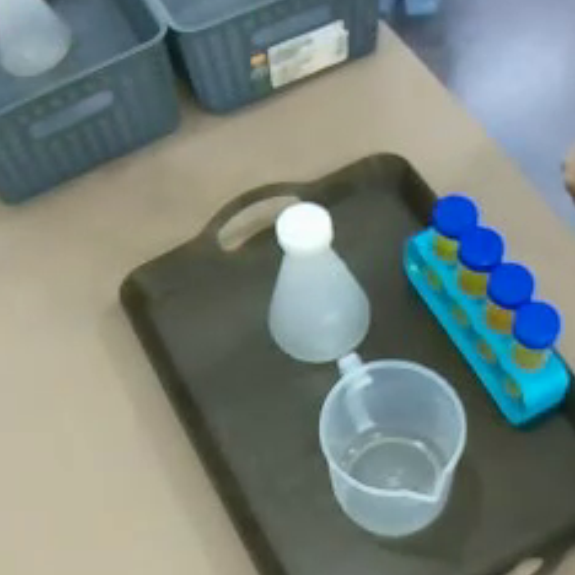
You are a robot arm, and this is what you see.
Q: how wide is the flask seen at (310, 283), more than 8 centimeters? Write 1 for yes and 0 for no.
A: 0
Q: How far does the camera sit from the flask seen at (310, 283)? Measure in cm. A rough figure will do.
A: 66 centimeters
